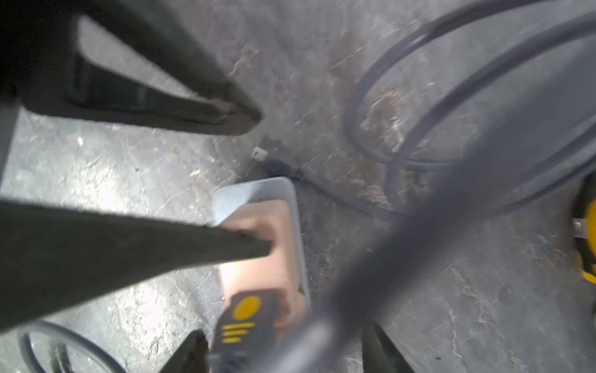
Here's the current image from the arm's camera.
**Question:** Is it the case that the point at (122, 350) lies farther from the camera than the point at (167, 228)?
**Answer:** yep

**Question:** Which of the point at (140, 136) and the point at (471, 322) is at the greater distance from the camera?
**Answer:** the point at (471, 322)

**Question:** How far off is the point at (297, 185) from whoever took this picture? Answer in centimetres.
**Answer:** around 16.9 centimetres

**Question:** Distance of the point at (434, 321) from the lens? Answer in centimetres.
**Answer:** around 18.6 centimetres

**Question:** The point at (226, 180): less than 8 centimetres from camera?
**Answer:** nope

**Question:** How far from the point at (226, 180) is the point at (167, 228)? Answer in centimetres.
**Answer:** around 10.9 centimetres

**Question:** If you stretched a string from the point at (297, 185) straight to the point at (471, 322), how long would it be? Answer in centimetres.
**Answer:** around 14.9 centimetres

